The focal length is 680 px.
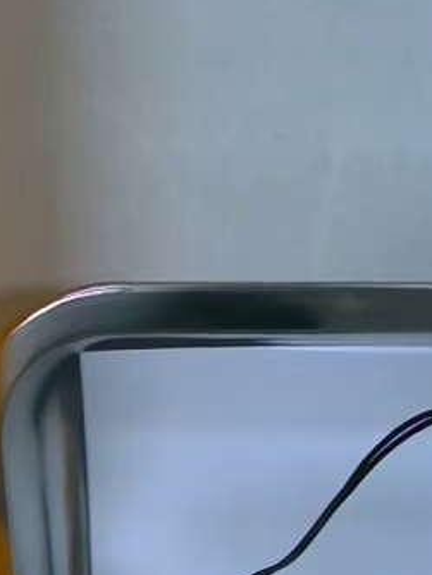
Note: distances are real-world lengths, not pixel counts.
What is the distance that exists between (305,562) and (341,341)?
0.230 feet

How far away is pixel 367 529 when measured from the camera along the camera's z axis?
0.198m

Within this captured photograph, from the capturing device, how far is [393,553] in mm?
199

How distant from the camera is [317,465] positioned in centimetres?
19.4

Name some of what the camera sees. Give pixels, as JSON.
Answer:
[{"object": "black cable", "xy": [389, 445]}]

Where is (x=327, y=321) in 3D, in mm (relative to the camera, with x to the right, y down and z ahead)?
(26, 8, 158)

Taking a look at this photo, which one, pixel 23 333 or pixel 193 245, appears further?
pixel 193 245

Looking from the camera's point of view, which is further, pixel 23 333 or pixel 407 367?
pixel 407 367

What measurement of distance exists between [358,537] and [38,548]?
0.309 feet

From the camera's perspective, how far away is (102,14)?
17.6cm

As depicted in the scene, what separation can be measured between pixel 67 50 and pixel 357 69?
0.242ft

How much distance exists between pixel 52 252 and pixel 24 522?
2.83 inches

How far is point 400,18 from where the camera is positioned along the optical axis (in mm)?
180

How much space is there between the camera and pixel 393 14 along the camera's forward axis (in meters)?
0.180

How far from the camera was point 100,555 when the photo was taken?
19.4 cm

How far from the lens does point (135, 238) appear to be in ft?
0.605

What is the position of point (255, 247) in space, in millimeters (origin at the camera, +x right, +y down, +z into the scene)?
(11, -11, 186)
